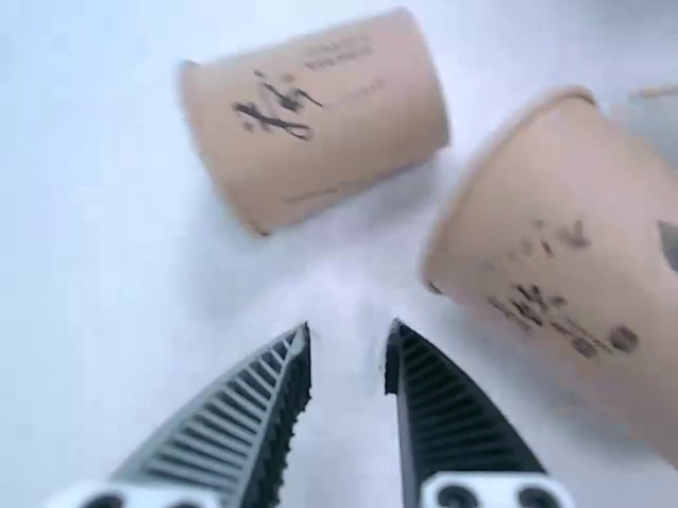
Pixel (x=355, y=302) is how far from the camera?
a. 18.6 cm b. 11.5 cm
a
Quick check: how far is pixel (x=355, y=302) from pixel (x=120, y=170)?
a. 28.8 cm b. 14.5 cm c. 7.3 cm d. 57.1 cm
b
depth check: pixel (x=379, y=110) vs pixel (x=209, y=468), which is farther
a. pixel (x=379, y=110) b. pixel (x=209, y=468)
a
